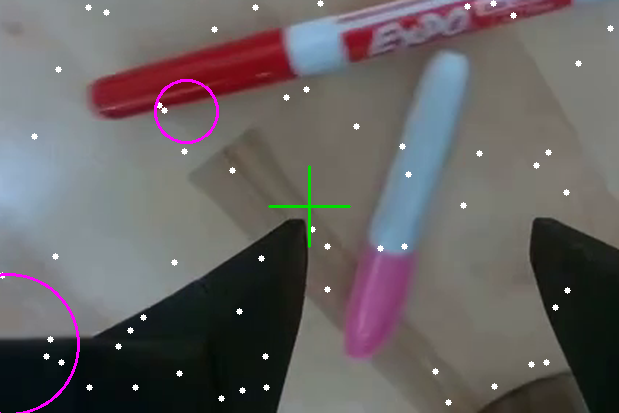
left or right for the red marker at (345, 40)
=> Left, no doubt.
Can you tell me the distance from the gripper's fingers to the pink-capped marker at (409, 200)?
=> Around 1 centimetre, I'd say.
